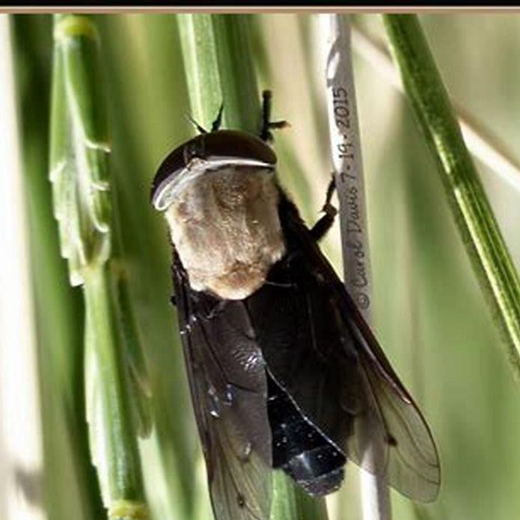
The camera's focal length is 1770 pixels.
Input: Compute the depth difference, point (507, 43) minus point (382, 470). Measure in inches.
Output: roughly 1.2 in
Input: What depth would a depth sensor at the camera report for the black horse fly at (275, 343) (inches)?
Output: roughly 3.8 in
Input: What's the depth to point (16, 462) (inches)?
Output: roughly 4.0 in
Input: What is the distance between the camera and point (13, 302) (inches)?
Output: roughly 4.0 in
